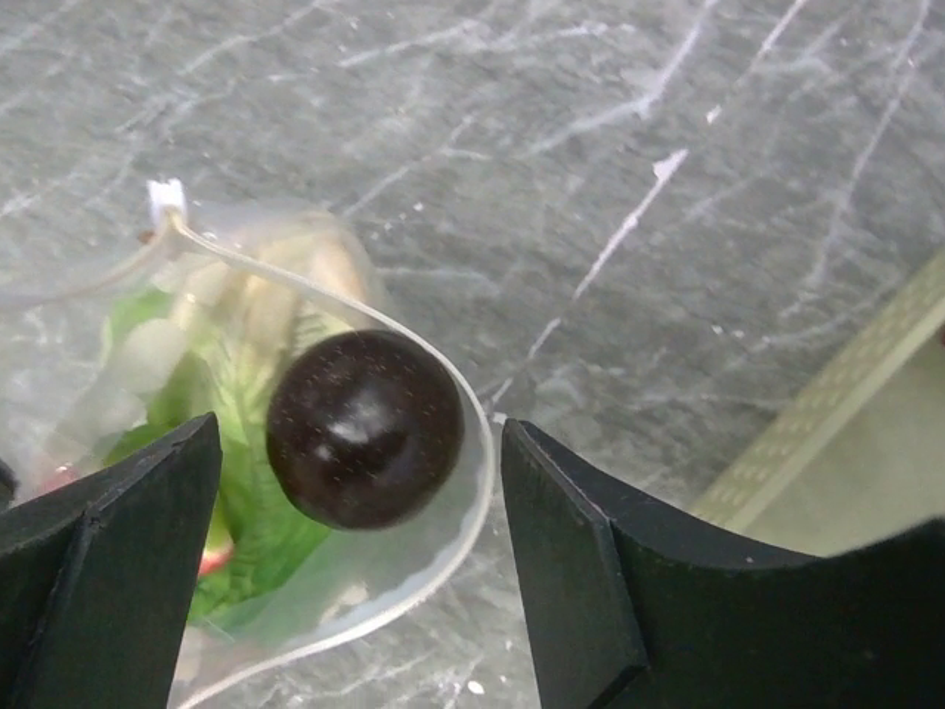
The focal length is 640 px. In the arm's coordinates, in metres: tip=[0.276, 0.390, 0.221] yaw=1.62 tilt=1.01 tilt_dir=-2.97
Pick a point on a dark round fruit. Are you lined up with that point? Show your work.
Dark round fruit: at (363, 420)
Going straight down, the gripper lands at: (390, 432)
Gap right in the picture ~ -0.008 m
Gap up in the picture ~ 0.003 m
Picture right, in the arm's axes = (cos(yaw), sin(yaw)) = (cos(1.62), sin(1.62)) = (-0.049, 0.999)
Picture up, in the arm's axes = (-sin(yaw), cos(yaw)) = (-0.999, -0.049)
Move = gap right * picture right + gap up * picture up = -0.008 * (-0.049, 0.999) + 0.003 * (-0.999, -0.049) = (-0.003, -0.008) m
Target = tip + move = (0.276, 0.390) + (-0.003, -0.008) = (0.273, 0.382) m
Distance to move = sqrt((-0.003)**2 + (-0.008)**2) = 0.009 m
Lined up (within 0.02 m)? 0.009 < 0.02, so yes
